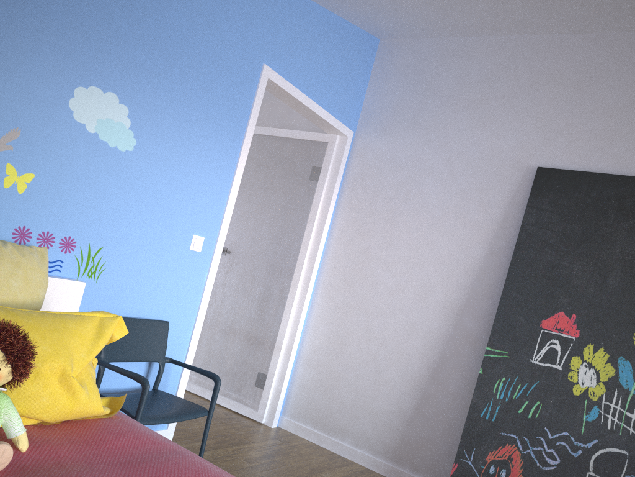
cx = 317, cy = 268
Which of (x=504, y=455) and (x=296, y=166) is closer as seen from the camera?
(x=504, y=455)

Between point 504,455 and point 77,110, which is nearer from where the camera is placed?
point 77,110

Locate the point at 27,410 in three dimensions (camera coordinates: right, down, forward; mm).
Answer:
(-774, 377, 1467)

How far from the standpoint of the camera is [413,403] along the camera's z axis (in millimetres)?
3363

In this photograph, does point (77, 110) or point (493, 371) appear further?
point (493, 371)

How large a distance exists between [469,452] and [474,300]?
861mm

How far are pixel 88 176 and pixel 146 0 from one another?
2.60 feet

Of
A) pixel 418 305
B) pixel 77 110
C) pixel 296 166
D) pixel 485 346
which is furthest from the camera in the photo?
pixel 296 166

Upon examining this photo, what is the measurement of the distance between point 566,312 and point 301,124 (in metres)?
2.32

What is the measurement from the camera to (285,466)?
3.10 metres

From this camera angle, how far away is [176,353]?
2.91 meters

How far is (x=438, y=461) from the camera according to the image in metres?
3.23

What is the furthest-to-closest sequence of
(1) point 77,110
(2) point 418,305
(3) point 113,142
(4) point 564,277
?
(2) point 418,305 > (4) point 564,277 > (3) point 113,142 > (1) point 77,110

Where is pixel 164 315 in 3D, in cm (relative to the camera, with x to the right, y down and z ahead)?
(-78, 24, 279)

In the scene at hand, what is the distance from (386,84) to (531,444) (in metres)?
2.47

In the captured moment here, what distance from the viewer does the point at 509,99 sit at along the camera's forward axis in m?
3.34

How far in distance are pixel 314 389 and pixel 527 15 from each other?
2600 millimetres

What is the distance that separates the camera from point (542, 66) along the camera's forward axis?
326 centimetres

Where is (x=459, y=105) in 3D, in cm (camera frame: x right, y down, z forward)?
(91, -104, 351)

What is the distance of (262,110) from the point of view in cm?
439

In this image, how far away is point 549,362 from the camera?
2.87 metres

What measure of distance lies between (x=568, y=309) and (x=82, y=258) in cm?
240

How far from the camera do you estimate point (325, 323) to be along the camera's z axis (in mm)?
3780
